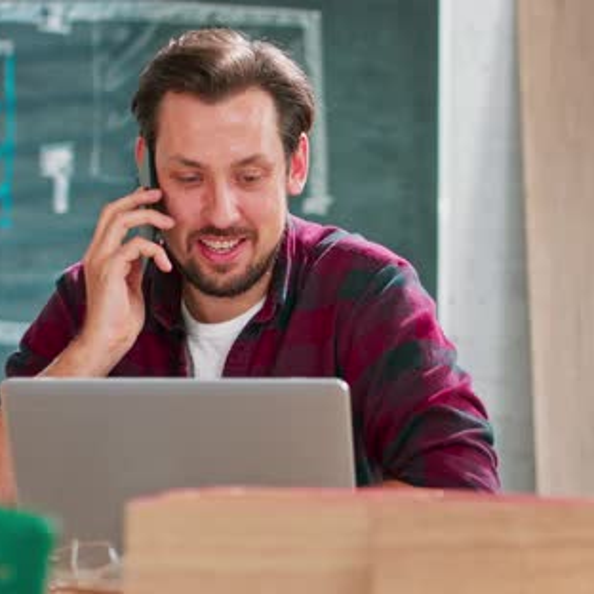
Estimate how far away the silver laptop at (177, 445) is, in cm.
164.4
